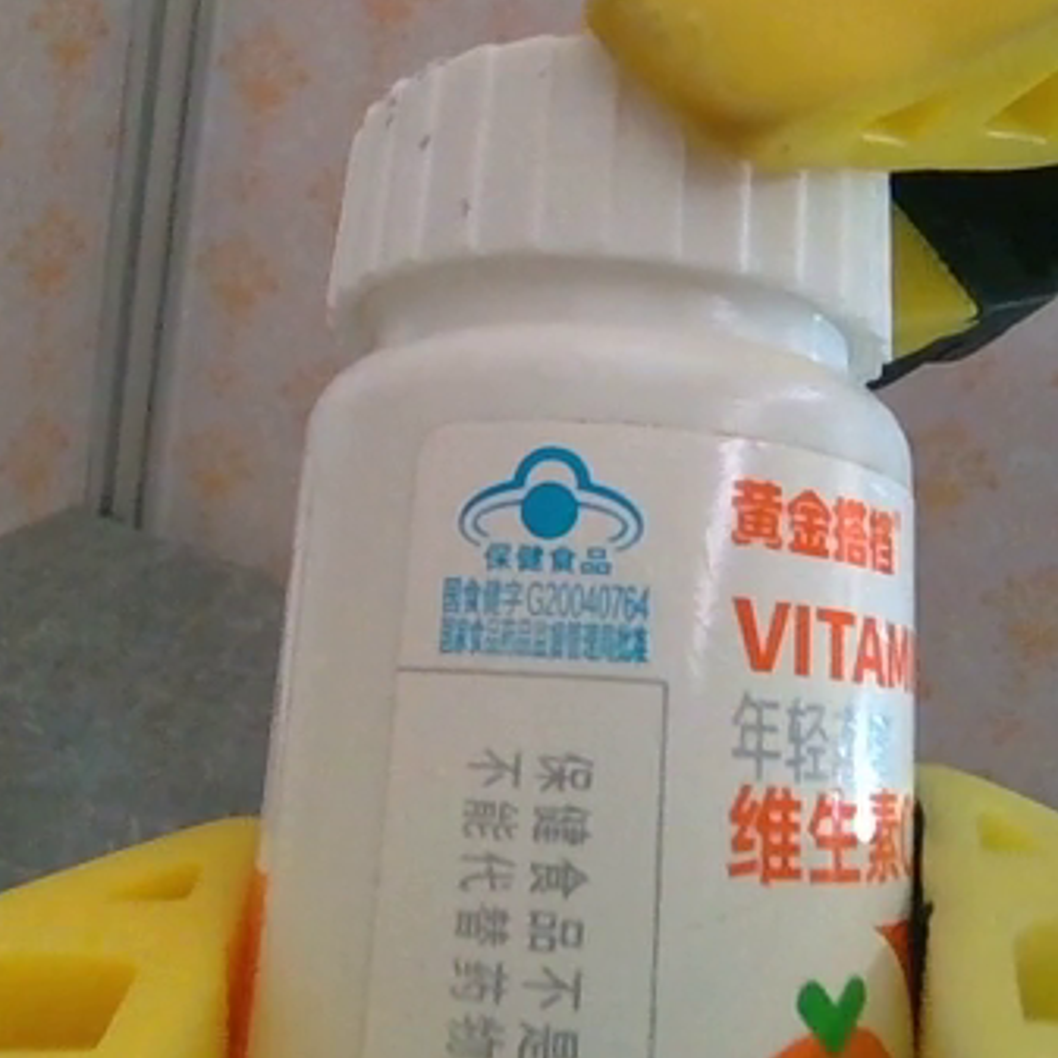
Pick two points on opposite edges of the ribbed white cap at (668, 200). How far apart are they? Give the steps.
Real size ≈ 3.7 cm
Edges: (350, 166), (889, 225)
Size in pixels = √((889 − 350)² + (225 − 166)²) = 542 px
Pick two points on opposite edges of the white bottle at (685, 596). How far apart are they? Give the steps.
Real size ≈ 3.8 cm
Edges: (290, 594), (912, 598)
Size in pixels = √((912 − 290)² + (598 − 594)²) = 622 px
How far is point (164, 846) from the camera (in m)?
0.080
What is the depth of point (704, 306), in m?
0.073
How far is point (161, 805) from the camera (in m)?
0.509
